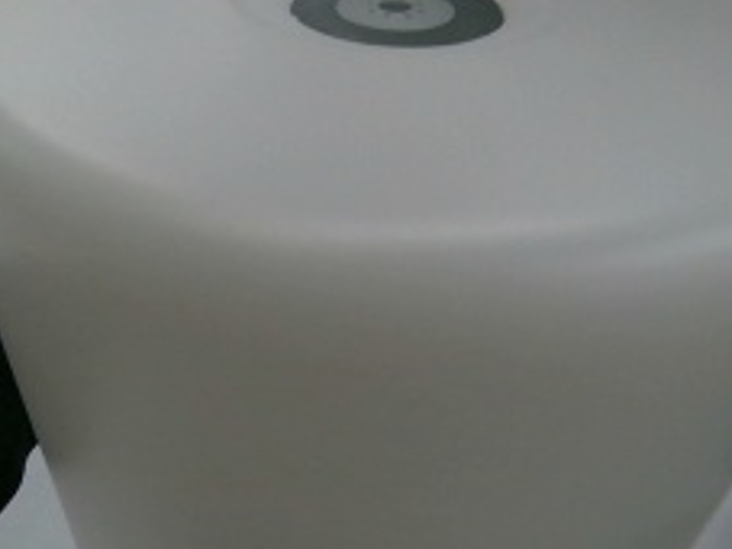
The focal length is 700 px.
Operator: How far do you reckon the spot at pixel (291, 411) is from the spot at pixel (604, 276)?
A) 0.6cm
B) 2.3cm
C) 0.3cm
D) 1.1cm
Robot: B)
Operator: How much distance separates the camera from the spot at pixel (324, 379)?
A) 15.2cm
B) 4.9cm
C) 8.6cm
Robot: B)
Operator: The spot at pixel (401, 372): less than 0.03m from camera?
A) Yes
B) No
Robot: B)
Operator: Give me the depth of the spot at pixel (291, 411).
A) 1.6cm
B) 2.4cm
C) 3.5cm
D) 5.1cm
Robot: D)
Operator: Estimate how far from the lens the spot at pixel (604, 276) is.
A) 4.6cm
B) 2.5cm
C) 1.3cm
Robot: A)
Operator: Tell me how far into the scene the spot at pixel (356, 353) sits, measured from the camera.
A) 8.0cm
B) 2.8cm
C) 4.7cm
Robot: C)
